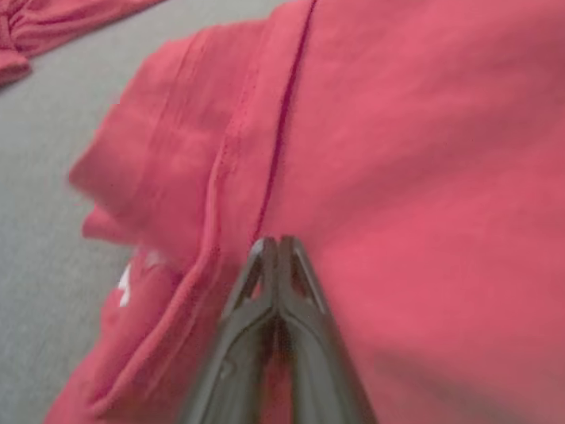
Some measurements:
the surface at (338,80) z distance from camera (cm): 11.0
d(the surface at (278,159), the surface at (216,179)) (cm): 1.9
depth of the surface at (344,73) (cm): 11.0
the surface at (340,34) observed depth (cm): 11.3
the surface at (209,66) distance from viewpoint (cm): 12.7
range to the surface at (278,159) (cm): 11.2
